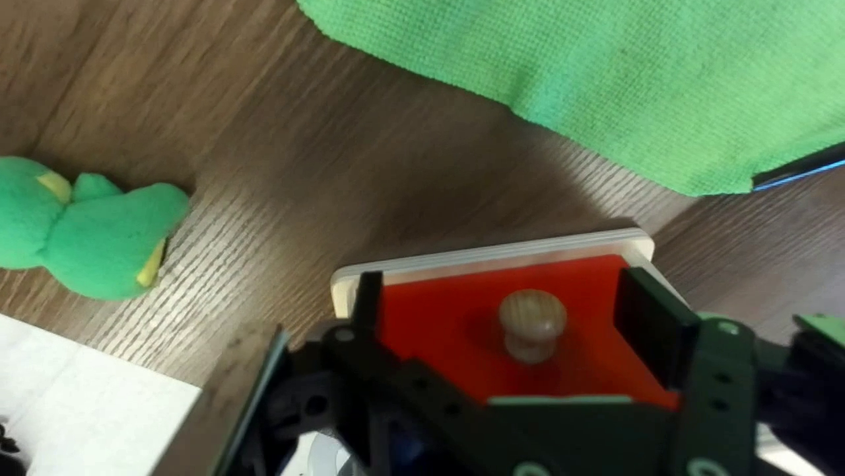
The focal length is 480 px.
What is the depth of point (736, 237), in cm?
23.7
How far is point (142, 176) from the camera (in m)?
0.181
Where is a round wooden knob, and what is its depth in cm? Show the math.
Pixel: (532, 311)
Edges: (532, 289), (532, 363)
Span in pixels = 363 − 289 = 74 px
Real span ≈ 2.5 cm
Depth = focal length × real span / span in pixels = 480 × 2.5 / 74 = 16.2 cm
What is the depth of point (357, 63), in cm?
16.7
